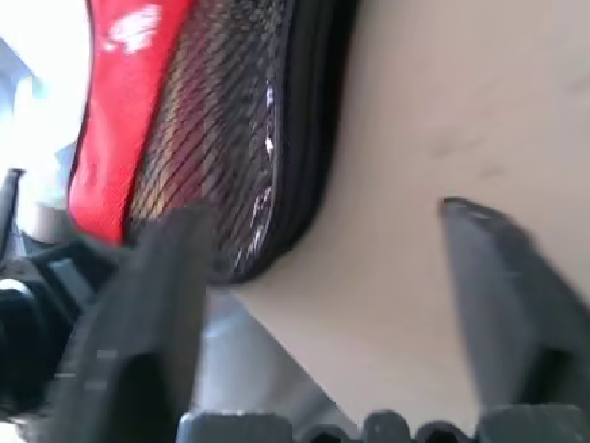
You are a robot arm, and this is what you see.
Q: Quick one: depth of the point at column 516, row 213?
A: approx. 132 millimeters
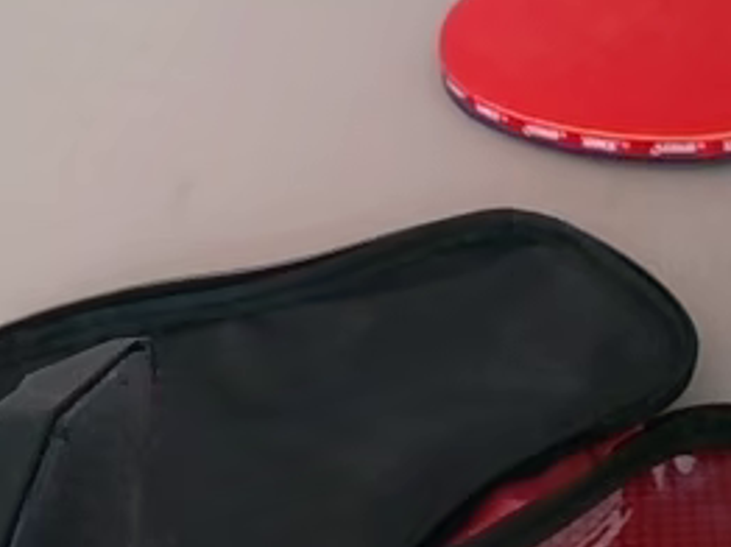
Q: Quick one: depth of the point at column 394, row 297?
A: approx. 361 millimeters
